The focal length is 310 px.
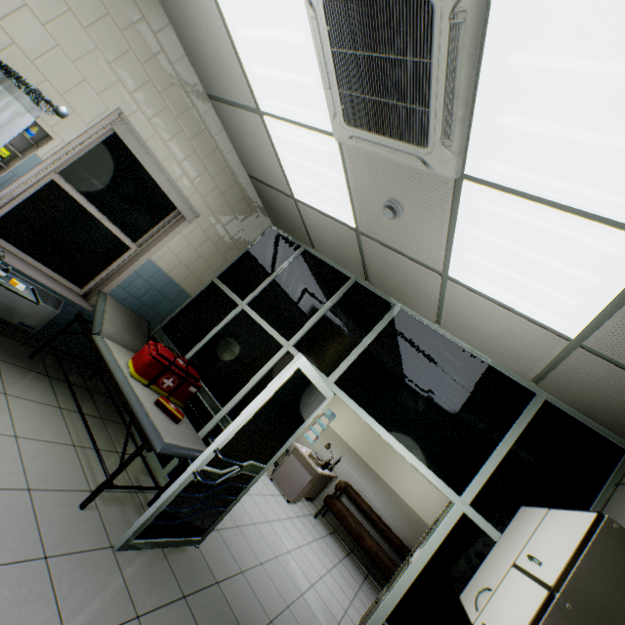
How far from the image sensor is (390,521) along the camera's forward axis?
7078mm

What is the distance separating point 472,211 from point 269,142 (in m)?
2.17

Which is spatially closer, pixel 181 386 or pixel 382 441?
pixel 181 386

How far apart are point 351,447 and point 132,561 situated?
21.0 ft

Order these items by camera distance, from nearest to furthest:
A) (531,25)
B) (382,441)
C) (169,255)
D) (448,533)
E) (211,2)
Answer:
(531,25)
(211,2)
(448,533)
(169,255)
(382,441)

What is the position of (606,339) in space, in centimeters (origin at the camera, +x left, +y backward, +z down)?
(-182, -194, 17)

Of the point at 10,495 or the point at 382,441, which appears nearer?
the point at 10,495

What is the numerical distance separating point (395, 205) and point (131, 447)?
3.70 meters

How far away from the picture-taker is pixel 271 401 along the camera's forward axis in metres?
2.72

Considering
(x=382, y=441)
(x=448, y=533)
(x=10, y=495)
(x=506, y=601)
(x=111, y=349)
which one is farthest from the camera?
(x=382, y=441)

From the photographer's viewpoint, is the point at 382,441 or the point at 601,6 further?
the point at 382,441

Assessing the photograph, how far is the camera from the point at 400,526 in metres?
6.98

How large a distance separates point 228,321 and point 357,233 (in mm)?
2154

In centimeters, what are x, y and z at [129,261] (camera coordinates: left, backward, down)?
(226, -386, -63)

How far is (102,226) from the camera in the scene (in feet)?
11.5

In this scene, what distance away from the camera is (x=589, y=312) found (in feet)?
6.18

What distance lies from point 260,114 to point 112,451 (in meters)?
3.63

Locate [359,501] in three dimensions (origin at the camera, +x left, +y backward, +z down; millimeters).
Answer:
(-1107, -7301, 4415)

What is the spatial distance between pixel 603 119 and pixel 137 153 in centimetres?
365

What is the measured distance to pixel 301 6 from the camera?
70.0 inches

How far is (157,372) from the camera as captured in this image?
307 cm

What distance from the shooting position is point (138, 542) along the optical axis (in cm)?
240

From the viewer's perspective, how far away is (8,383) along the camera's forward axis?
279cm
